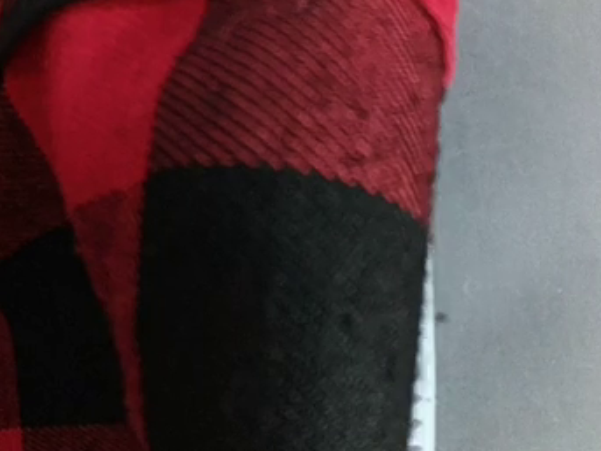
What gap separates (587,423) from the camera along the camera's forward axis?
316 mm

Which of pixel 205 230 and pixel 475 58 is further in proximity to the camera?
pixel 475 58

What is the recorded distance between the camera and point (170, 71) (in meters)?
0.054

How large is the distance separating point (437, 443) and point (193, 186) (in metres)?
0.231

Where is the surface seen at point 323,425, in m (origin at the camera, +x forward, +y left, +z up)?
(0.044, -0.002, -0.015)

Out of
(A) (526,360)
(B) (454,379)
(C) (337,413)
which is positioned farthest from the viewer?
(A) (526,360)

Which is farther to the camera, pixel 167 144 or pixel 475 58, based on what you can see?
pixel 475 58

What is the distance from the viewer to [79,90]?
0.199 feet

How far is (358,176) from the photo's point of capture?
49 millimetres

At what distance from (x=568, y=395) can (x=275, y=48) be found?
1.056 feet

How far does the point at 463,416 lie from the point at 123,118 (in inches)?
9.58

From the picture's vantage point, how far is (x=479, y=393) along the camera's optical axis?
0.266 m

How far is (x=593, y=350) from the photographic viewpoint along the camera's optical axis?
1.080 ft

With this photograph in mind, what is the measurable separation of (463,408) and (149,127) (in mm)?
242

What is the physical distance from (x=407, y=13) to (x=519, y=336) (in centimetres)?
26.7

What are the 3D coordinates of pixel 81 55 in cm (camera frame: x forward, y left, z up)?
(6.1, 2.4, 1.9)

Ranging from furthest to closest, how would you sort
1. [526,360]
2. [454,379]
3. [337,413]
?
[526,360] → [454,379] → [337,413]

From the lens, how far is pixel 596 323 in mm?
335

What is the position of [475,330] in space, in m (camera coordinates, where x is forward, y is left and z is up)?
(0.271, -0.084, -0.050)

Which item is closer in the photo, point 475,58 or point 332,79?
point 332,79

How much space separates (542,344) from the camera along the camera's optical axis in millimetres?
299

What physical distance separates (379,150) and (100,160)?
0.029 metres

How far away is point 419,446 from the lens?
0.241 metres
